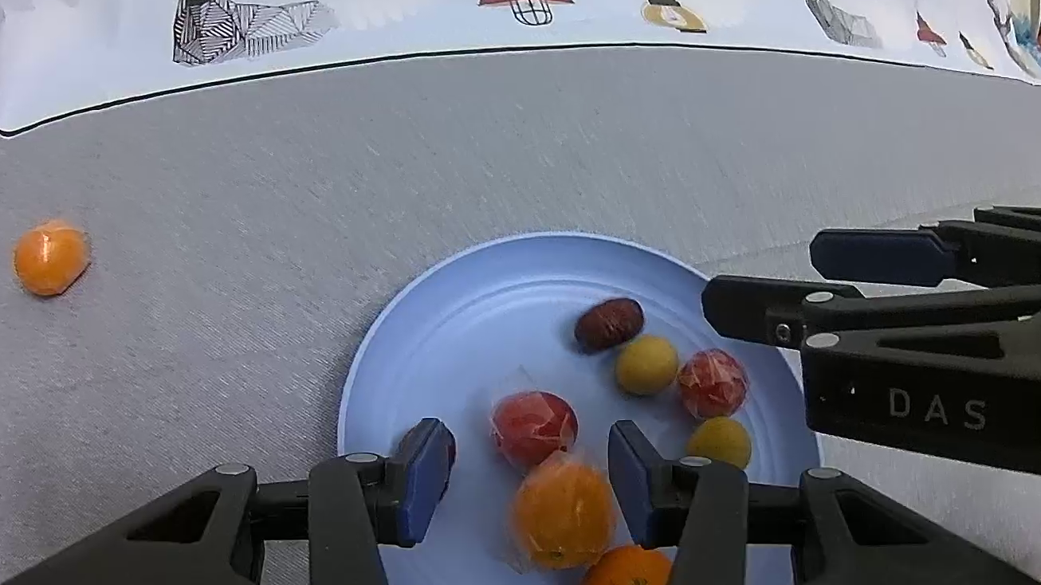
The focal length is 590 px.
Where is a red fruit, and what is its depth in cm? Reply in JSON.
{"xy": [532, 424], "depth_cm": 21.3}
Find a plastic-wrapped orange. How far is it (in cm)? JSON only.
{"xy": [50, 255], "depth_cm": 21.2}
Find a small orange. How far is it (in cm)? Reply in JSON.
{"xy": [630, 567], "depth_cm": 17.6}
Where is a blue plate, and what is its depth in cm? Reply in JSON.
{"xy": [484, 327], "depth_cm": 25.9}
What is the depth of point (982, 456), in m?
0.08
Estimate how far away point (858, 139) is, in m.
0.44
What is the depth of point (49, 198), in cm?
25.6
